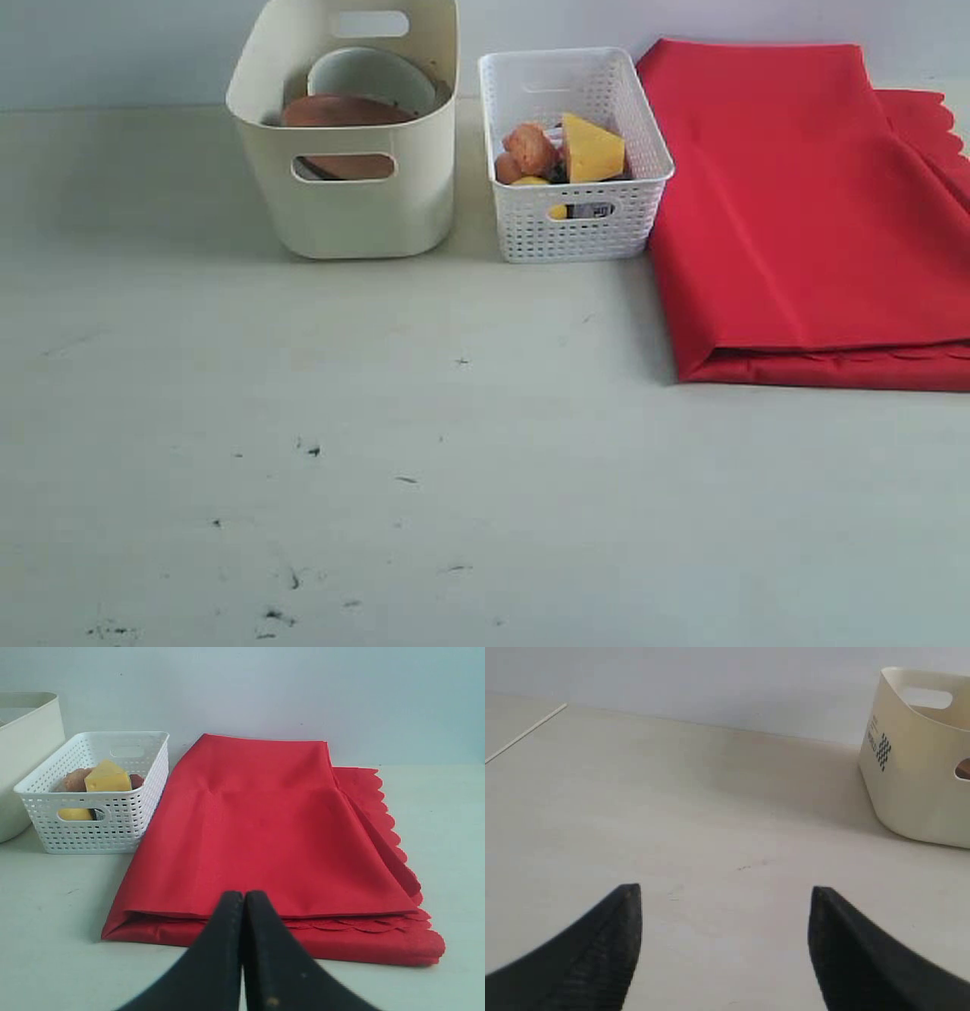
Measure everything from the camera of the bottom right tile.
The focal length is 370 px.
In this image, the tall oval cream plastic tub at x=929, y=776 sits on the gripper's right.
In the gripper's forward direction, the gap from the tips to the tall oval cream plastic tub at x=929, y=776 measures 0.278 meters.
